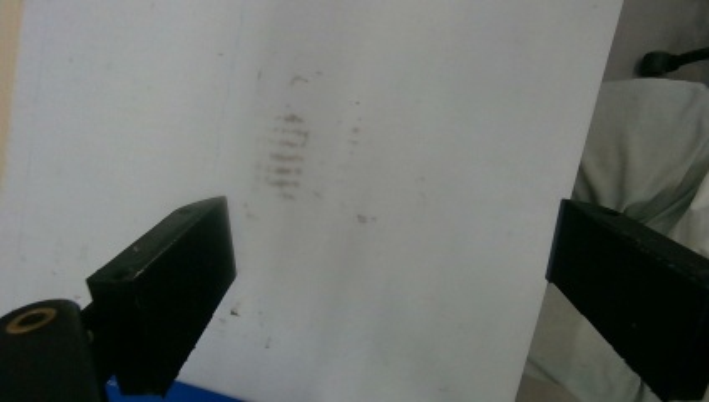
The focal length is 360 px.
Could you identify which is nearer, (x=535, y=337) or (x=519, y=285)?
(x=519, y=285)

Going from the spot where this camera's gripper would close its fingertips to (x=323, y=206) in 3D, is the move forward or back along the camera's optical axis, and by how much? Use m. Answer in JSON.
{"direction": "forward", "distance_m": 0.198}

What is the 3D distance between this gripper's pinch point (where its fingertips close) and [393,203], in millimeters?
194

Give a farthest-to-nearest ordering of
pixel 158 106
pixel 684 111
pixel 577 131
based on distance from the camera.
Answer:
pixel 684 111, pixel 158 106, pixel 577 131

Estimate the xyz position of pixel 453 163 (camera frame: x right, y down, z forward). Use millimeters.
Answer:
(82, -31, 300)

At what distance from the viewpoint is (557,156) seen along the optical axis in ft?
0.959

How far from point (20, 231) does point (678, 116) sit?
68.0cm

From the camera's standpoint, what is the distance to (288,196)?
1.029 ft

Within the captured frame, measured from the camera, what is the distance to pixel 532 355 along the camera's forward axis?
0.419 m

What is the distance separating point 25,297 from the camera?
34.4cm

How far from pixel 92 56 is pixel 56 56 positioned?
0.116 ft

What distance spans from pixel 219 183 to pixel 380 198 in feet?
0.463

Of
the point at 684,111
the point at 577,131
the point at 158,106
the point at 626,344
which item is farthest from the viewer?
the point at 684,111

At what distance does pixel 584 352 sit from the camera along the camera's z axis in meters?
0.408

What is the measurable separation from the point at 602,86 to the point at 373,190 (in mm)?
318

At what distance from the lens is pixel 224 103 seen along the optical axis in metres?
0.313

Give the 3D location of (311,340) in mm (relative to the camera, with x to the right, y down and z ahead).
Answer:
(-38, 123, 320)

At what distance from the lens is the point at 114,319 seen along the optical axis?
0.064 m

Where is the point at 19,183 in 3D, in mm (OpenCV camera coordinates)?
(-313, -17, 336)

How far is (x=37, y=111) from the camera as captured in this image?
330 mm

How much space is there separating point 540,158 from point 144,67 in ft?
1.139

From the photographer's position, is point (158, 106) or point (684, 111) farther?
point (684, 111)

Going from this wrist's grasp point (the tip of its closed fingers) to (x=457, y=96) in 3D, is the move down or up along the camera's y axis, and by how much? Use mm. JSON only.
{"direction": "up", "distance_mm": 93}

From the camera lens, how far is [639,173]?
41.1cm

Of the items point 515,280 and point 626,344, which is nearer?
point 626,344

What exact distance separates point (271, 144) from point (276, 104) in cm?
3.4

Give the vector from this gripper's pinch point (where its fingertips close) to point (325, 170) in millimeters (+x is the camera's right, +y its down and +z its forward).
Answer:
(-35, -34, 196)
